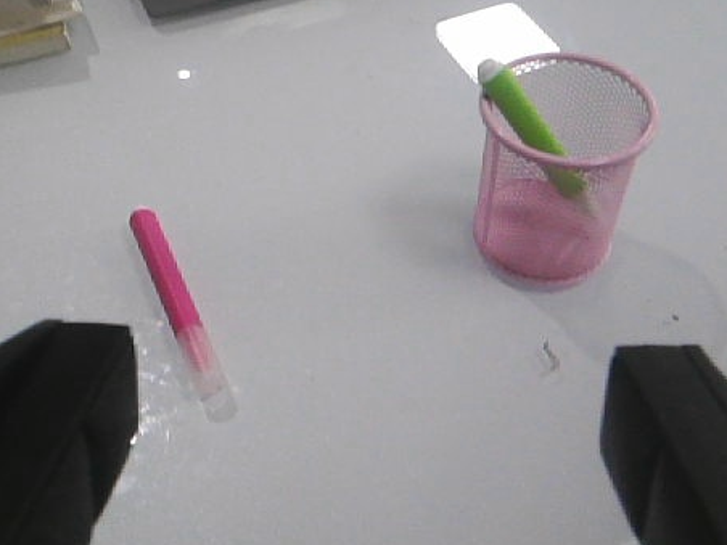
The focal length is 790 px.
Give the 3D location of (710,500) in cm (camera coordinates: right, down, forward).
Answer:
(3.4, 2.2, 7.9)

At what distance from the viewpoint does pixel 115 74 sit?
0.578 meters

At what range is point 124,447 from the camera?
106mm

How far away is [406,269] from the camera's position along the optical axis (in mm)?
458

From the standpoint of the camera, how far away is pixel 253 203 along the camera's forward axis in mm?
495

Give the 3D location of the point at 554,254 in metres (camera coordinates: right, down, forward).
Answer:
(0.104, -0.010, 0.427)

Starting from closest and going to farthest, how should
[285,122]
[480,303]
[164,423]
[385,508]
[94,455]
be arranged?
[94,455]
[385,508]
[164,423]
[480,303]
[285,122]

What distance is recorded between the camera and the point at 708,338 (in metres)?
0.425

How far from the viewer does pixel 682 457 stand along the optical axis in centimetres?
8.5

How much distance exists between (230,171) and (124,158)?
7.2 cm

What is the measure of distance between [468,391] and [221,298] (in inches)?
5.81

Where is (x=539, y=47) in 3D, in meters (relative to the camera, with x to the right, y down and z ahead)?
(0.135, -0.172, 0.590)

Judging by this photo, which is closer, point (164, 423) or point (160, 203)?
point (164, 423)

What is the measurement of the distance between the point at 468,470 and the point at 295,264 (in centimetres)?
15.5

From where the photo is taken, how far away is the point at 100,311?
446 millimetres

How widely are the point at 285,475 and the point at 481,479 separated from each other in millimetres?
92

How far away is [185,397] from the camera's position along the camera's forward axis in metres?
0.411

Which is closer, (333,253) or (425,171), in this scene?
(333,253)

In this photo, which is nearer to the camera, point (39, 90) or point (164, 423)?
point (164, 423)

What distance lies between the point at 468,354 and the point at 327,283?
9.1 centimetres

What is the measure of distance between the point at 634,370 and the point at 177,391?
0.343 meters

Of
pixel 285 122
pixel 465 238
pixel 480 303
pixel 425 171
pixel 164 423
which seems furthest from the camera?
pixel 285 122

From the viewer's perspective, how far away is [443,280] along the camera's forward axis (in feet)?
1.485
